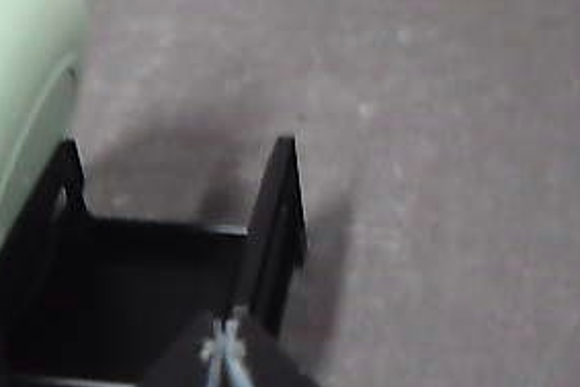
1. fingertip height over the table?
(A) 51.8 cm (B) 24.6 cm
(B)
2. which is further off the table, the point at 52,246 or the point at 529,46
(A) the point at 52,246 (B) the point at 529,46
(A)
